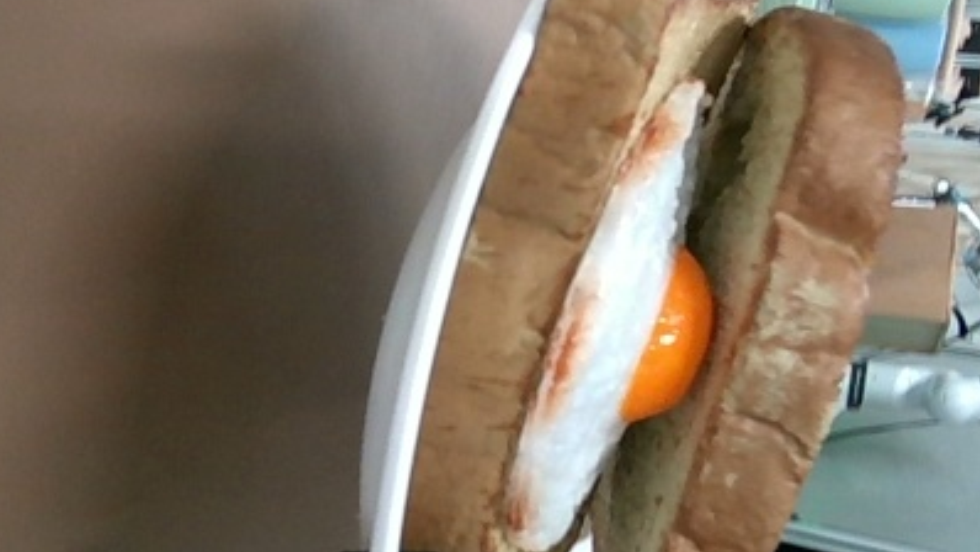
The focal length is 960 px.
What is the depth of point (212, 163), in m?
0.192
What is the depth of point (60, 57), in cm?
15.3
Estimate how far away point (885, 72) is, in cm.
16.1
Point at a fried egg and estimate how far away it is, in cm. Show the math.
Location: (666, 341)
Edges: (550, 548), (696, 161)
Size in pixels = sqrt((696 - 550)^2 + (548 - 161)^2) = 414 px
True size: about 7.2 cm
Distance = focal length * true size / size in pixels = 960 * 7.2 / 414 = 16.7 cm
